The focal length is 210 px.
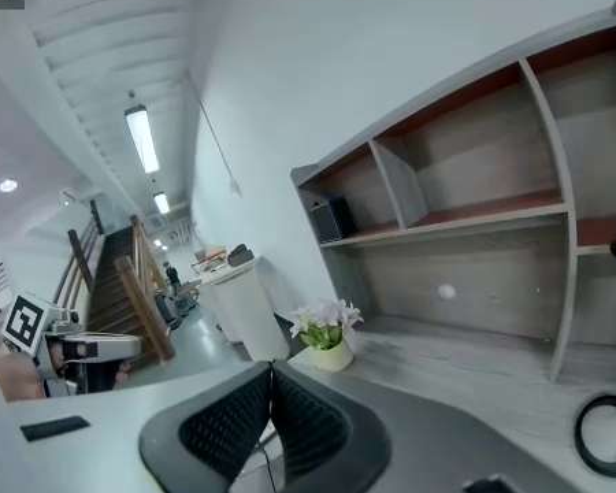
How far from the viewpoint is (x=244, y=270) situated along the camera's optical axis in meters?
1.27

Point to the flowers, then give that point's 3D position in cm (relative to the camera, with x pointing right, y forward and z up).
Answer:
(327, 332), at (6.0, 55.3, -23.8)

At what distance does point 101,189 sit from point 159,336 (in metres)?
2.20

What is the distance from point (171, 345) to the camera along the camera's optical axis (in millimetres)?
1977

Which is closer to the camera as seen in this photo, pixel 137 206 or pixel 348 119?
pixel 348 119

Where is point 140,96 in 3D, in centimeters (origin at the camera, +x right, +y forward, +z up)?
(-153.5, 137.0, 150.1)

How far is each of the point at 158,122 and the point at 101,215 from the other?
14.165 feet

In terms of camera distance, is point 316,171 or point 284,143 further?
point 284,143

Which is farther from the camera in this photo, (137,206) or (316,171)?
(137,206)

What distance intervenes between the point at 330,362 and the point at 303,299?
83.4 centimetres

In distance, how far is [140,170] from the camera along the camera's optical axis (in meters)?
2.47

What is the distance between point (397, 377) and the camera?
0.46 metres

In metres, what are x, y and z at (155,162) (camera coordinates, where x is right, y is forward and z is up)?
(-1.780, 1.997, 1.054)

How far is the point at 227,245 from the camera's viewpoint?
252.0 centimetres

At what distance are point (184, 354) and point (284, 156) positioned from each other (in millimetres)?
2385

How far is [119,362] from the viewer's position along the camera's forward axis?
192 mm

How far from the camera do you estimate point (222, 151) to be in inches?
60.00

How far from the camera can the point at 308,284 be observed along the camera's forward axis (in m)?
1.24
